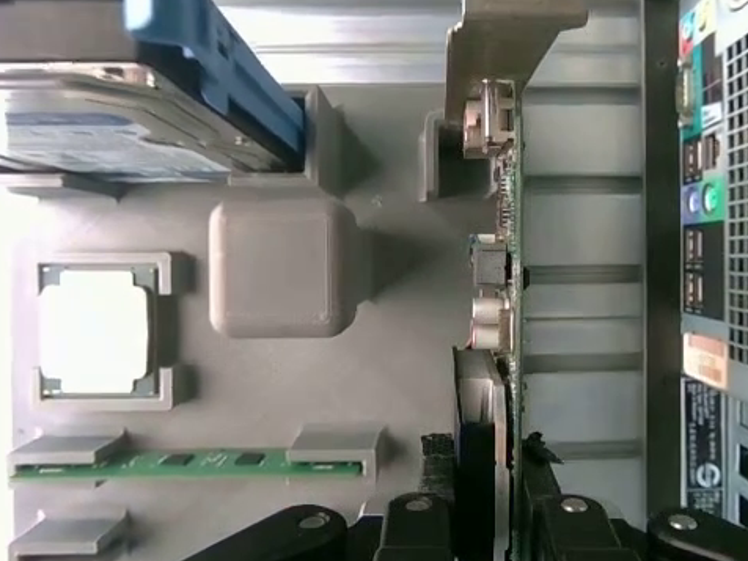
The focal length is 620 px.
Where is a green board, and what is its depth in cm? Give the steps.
Location: (179, 464)
Opposite edges: (17, 467), (299, 462)
Size in the image = √((299 - 17)² + (467 - 462)²) = 282 px
True size ≈ 11.0 cm
Depth = focal length · true size / size in the image = 620 · 11.0 / 282 = 24.2 cm
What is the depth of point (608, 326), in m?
0.276
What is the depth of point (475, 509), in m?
0.131
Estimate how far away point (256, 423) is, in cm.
26.5
